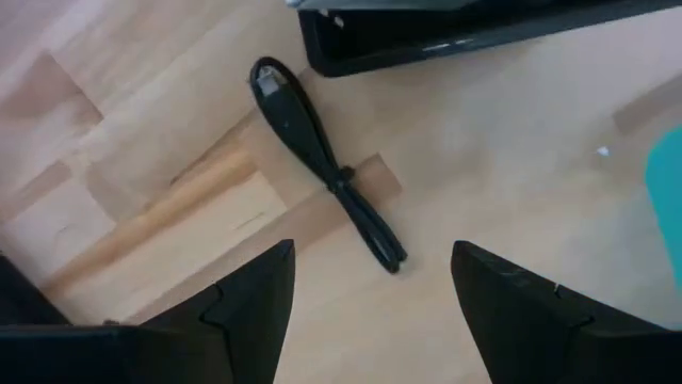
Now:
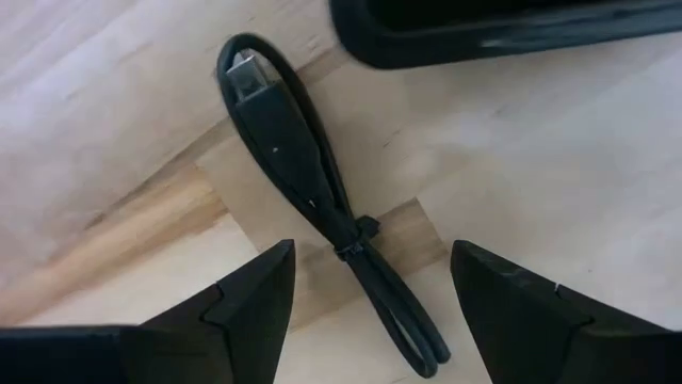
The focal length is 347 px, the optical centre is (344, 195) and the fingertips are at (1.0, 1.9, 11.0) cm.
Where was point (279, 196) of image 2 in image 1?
[291, 155]
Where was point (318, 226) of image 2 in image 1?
[316, 172]
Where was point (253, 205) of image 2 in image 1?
[274, 163]
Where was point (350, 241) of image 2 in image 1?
[337, 182]
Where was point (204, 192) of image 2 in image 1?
[242, 157]
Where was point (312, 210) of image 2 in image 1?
[312, 163]
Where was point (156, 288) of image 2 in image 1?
[212, 224]
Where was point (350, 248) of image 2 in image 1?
[337, 187]
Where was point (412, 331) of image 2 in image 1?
[384, 244]
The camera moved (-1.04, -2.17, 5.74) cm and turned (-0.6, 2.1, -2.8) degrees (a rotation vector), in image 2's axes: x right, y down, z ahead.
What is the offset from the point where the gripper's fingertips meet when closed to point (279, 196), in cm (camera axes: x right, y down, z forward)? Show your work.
In image 1: (291, 155)
Lens distortion: small
With the camera's turn undone = (291, 155) rotated by (0.6, -2.1, 2.8) degrees = (280, 148)
Disparity in y = 148 − 196 = -48 px
Pixels from centre = 148 − 195 = -47 px
Depth = (focal length × move down − pixels from centre × move ahead) ÷ disparity = (347 × (-2.17) − (-47) × 5.74) ÷ (-48) = (-752.99 − (-269.78)) ÷ (-48) = -483.21 ÷ (-48) = 10.1 cm
Right of the camera = (x − centre x) × depth ÷ focal length = (279 − 344) × 10.1 ÷ 347 = -1.9 cm
Down from the camera = (y − centre y) × depth ÷ focal length = (196 − 195) × 10.1 ÷ 347 = 0.0 cm
From the fingertips = (right, down, depth) − fingertips = (-1.9, 0.0, 10.1) − (1.0, 1.9, 11.0) = (-2.9, -1.9, -0.9) cm
Between the fingers? no
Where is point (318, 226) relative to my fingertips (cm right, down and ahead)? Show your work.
In image 1: (316, 172)
Lens distortion: small
With the camera's turn undone = (316, 172) rotated by (0.6, -2.1, 2.8) degrees = (304, 167)
Disparity in y = 167 − 226 = -59 px
Pixels from centre = 167 − 195 = -28 px
Depth = (focal length × move down − pixels from centre × move ahead) ÷ disparity = (347 × (-2.17) − (-28) × 5.74) ÷ (-59) = (-752.99 − (-160.72)) ÷ (-59) = -592.27 ÷ (-59) = 10.0 cm
Right of the camera = (x − centre x) × depth ÷ focal length = (318 − 344) × 10.0 ÷ 347 = -0.7 cm
Down from the camera = (y − centre y) × depth ÷ focal length = (226 − 195) × 10.0 ÷ 347 = 0.9 cm
From the fingertips = (right, down, depth) − fingertips = (-0.7, 0.9, 10.0) − (1.0, 1.9, 11.0) = (-1.7, -1.0, -1.0) cm
Between the fingers? maybe
